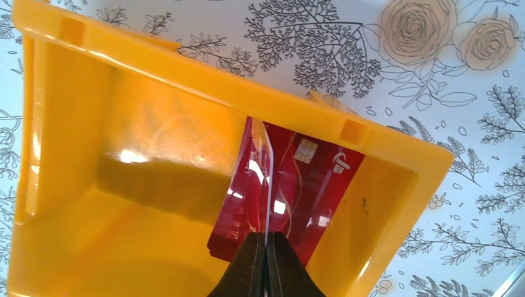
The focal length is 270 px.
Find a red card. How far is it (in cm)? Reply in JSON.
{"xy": [316, 165], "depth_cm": 12.8}
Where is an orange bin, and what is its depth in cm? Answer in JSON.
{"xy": [135, 112], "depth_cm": 16.2}
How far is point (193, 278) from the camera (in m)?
0.140
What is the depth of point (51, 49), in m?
0.113
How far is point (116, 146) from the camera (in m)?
0.170
